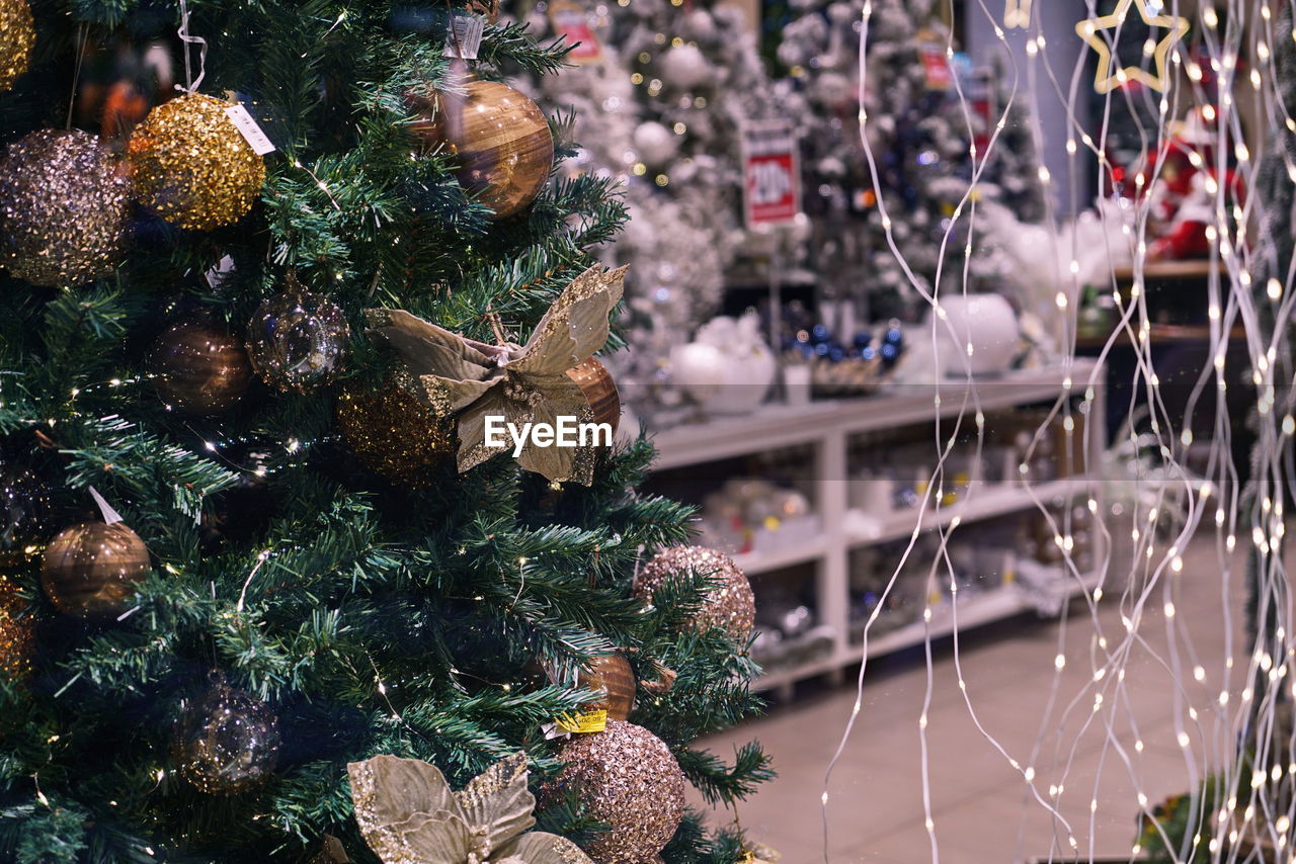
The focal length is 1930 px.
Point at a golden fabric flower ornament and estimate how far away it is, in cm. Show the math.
Pixel: (509, 373)
Edge pixels: (403, 386), (602, 345)
Apparent size = sqrt((602 - 403)**2 + (386 - 345)**2) = 203 px
Actual size ~ 13.4 cm
Depth = focal length * actual size / apparent size = 1930 * 13.4 / 203 = 127.4 cm
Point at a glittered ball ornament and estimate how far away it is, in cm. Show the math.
Pixel: (490, 142)
Edge pixels: (434, 92), (542, 188)
Apparent size = sqrt((542 - 434)**2 + (188 - 92)**2) = 144 px
Actual size ~ 9.7 cm
Depth = focal length * actual size / apparent size = 1930 * 9.7 / 144 = 130.0 cm
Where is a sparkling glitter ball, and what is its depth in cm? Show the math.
Pixel: (194, 163)
Edge pixels: (149, 111), (241, 218)
Apparent size = sqrt((241 - 149)**2 + (218 - 111)**2) = 141 px
Actual size ~ 8.8 cm
Depth = focal length * actual size / apparent size = 1930 * 8.8 / 141 = 120.5 cm
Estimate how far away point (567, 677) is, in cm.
129.8
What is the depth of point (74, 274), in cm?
119.7
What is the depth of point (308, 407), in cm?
127.3
